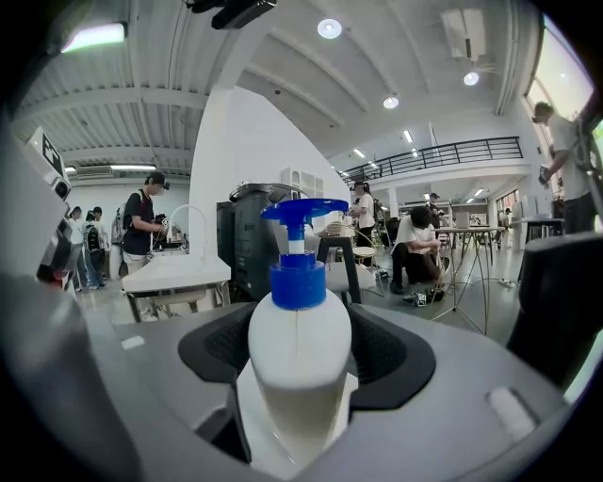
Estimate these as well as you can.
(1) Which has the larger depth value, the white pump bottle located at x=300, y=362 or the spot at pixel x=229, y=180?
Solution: the spot at pixel x=229, y=180
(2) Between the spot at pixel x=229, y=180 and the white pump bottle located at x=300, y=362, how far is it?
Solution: around 2.34 m
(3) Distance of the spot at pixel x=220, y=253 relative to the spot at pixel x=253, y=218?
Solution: around 0.74 m
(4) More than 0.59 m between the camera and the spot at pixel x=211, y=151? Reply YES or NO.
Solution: YES
